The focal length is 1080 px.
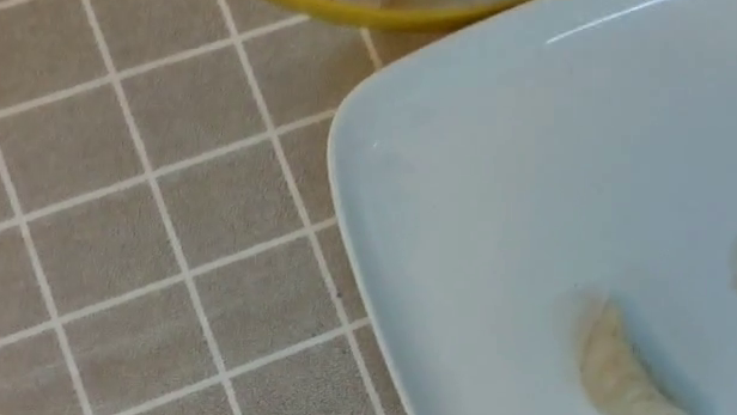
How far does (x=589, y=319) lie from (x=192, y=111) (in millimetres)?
169

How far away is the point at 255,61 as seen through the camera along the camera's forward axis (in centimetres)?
41.8

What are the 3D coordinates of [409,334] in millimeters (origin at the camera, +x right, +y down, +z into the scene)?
(15, 46, 387)

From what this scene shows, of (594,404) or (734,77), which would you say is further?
(734,77)

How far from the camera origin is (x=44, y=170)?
39.8 centimetres

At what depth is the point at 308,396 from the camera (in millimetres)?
388

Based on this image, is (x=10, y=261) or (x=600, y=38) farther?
(x=600, y=38)

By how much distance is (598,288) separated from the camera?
406 millimetres

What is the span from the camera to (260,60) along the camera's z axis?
1.373 ft

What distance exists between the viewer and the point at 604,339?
38.9 cm

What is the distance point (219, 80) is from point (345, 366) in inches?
4.67

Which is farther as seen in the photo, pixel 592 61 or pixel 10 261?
pixel 592 61

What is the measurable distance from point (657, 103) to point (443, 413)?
15.1 cm

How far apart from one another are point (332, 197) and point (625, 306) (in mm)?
118

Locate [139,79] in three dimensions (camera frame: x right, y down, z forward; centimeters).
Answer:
(-8.6, -4.8, 41.1)

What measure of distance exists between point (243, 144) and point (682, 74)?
176mm

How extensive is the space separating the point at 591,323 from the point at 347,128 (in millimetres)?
117

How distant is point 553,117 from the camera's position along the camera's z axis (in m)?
0.420

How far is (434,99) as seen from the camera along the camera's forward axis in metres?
0.409

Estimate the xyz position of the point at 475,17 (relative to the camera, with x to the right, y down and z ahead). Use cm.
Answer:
(4.2, -7.4, 42.6)

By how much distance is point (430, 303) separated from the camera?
0.395 meters
